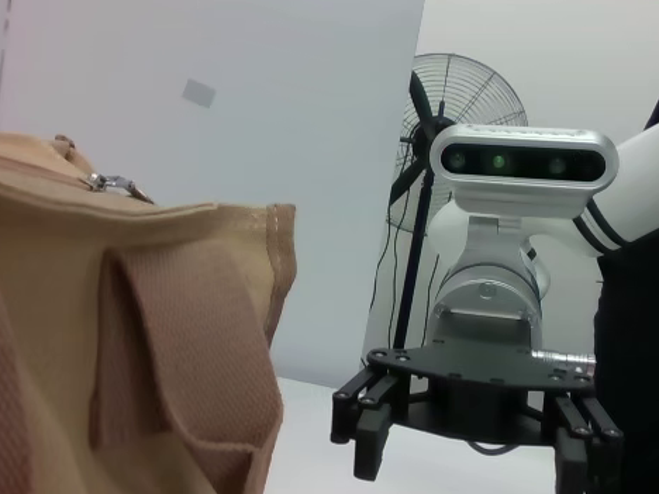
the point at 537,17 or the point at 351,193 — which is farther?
the point at 537,17

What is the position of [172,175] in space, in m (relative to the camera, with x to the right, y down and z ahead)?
(-0.158, -0.072, 0.860)

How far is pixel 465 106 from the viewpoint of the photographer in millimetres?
2511

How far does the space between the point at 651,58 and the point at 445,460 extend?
78.52 inches

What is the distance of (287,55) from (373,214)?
0.586 ft

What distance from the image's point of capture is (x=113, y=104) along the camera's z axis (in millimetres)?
852

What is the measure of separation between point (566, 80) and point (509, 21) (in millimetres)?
234

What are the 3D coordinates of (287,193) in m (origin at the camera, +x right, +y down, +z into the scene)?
(-0.042, -0.054, 0.859)

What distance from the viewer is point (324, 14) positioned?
0.826 meters

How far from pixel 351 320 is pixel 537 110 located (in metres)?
1.738

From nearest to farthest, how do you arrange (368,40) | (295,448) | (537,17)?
1. (295,448)
2. (368,40)
3. (537,17)

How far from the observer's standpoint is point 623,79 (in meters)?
2.432

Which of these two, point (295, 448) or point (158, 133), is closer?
point (295, 448)

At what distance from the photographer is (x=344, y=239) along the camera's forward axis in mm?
867

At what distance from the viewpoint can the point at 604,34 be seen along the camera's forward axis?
2.416 metres

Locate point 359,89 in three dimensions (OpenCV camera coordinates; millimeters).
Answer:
(30, -155, 838)

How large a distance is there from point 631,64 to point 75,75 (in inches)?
76.86

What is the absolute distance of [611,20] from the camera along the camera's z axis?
241.0 centimetres

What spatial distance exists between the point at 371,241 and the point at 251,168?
141 mm

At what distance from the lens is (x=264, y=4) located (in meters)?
0.827

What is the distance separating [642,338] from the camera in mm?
1009

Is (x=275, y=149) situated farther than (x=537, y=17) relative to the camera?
No

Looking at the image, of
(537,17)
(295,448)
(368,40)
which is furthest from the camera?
(537,17)
